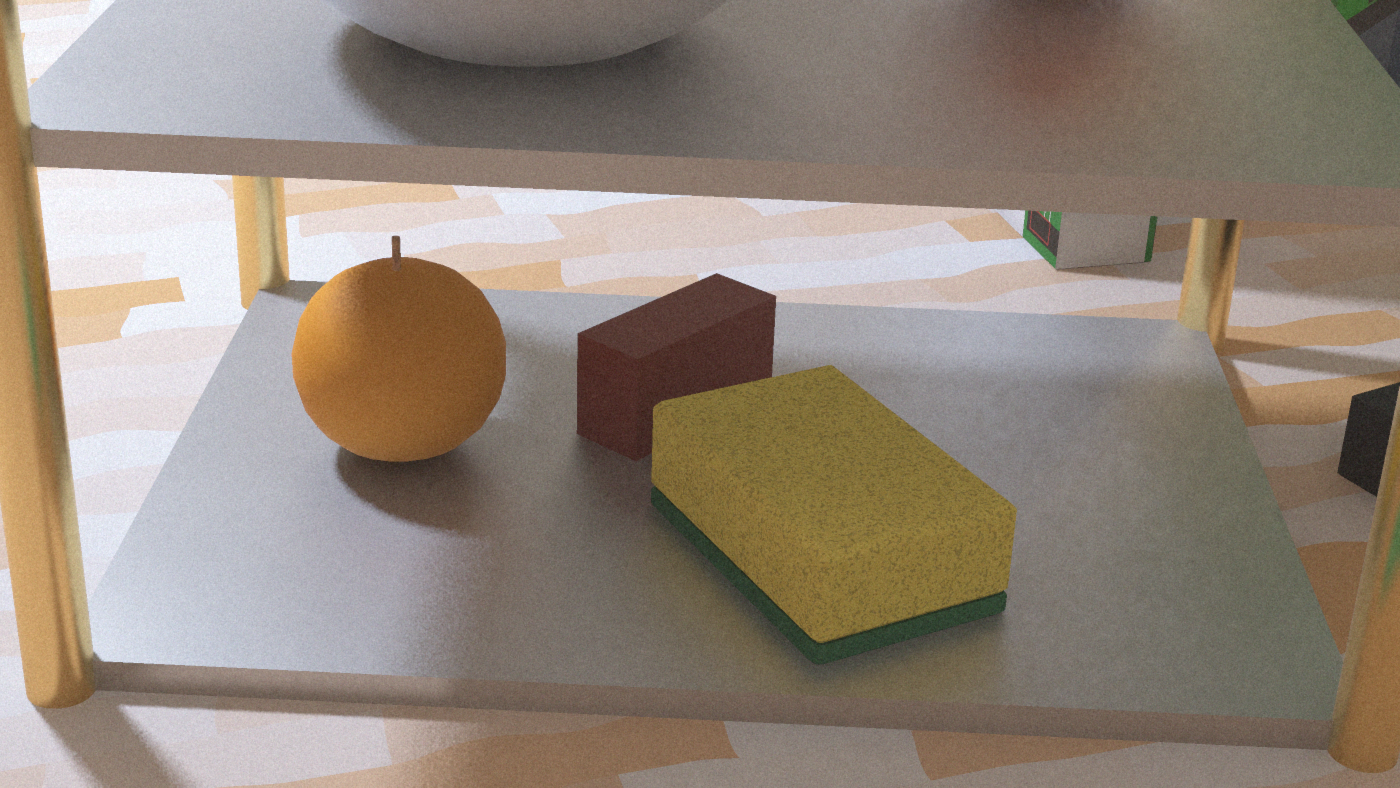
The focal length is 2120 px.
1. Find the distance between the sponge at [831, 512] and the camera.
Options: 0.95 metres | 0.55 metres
0.55 metres
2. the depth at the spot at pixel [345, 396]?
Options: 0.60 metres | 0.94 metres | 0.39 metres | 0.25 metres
0.60 metres
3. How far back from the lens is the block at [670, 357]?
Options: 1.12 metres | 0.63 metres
0.63 metres
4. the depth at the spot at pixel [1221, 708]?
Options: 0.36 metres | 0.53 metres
0.53 metres
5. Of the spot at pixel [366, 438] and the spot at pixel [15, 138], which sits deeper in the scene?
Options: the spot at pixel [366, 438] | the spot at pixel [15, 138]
the spot at pixel [366, 438]
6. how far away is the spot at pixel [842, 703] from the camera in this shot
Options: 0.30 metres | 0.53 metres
0.53 metres
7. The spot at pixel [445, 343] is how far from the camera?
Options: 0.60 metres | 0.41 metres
0.60 metres
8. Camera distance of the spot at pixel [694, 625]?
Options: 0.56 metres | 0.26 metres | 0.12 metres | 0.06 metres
0.56 metres
